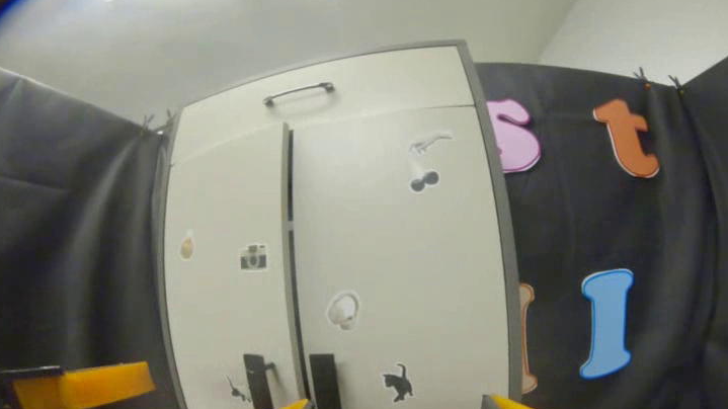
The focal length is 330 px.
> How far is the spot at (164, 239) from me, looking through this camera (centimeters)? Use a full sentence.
The spot at (164, 239) has a depth from the camera of 44.6 centimeters.
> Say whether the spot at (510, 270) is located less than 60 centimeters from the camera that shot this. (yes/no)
yes
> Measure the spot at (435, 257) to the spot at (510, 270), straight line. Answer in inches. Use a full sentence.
A straight line from the spot at (435, 257) to the spot at (510, 270) would be 3.6 inches long.
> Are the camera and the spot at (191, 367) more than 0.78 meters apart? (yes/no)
no
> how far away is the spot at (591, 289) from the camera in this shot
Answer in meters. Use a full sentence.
The camera sees the spot at (591, 289) at a depth of 0.596 meters.
